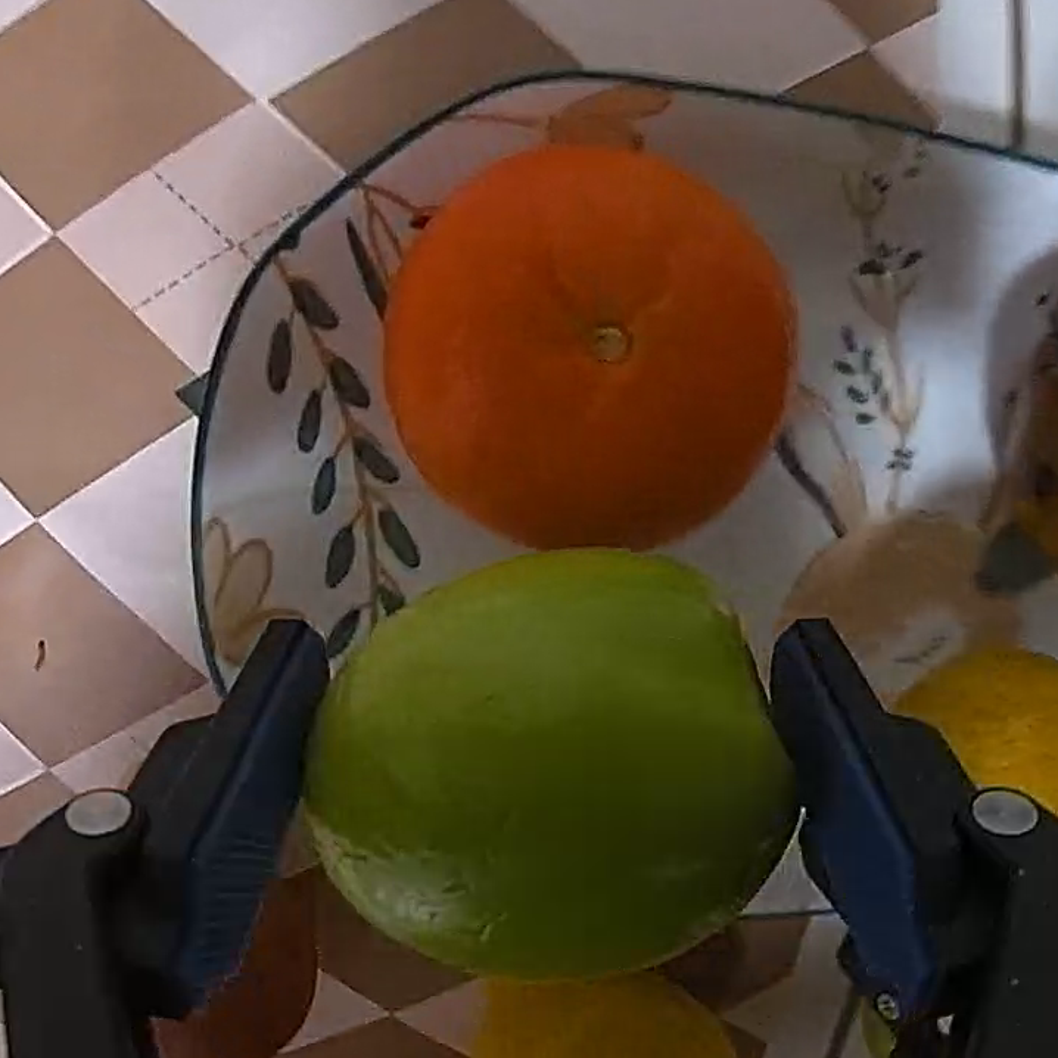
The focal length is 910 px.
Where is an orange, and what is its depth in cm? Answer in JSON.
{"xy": [590, 320], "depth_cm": 12.0}
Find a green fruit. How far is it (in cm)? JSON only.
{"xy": [548, 772], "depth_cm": 8.7}
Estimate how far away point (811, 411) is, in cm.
17.7
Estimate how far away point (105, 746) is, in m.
0.175
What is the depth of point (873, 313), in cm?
17.6
